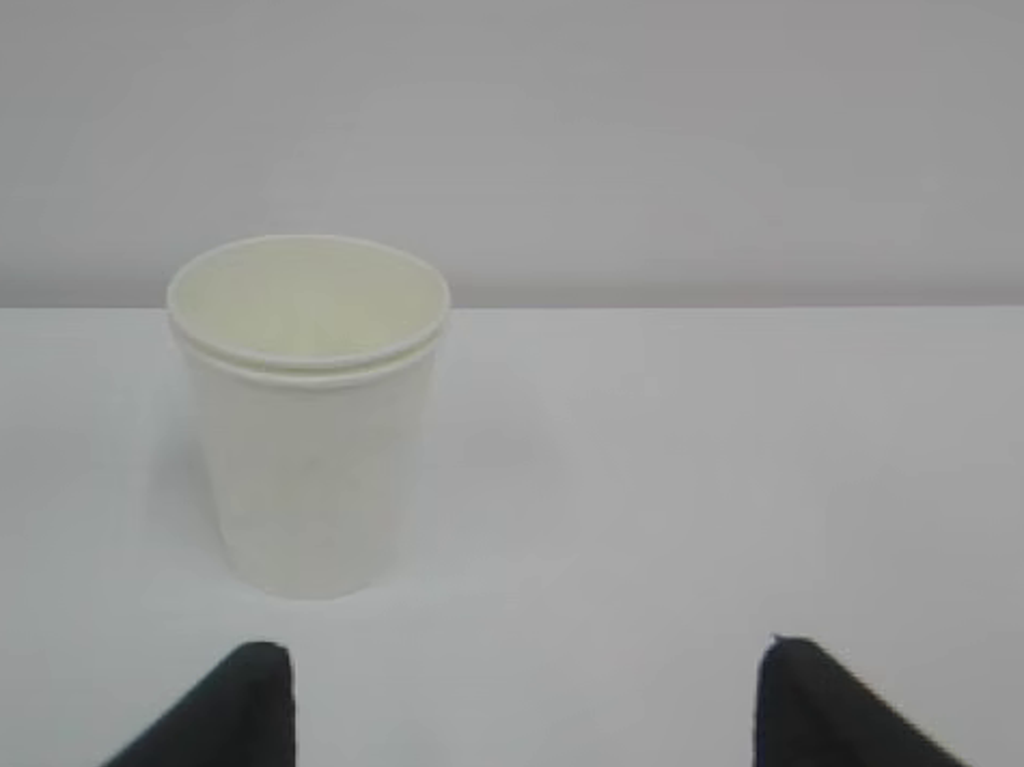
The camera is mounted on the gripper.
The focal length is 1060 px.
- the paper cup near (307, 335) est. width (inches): 2.3
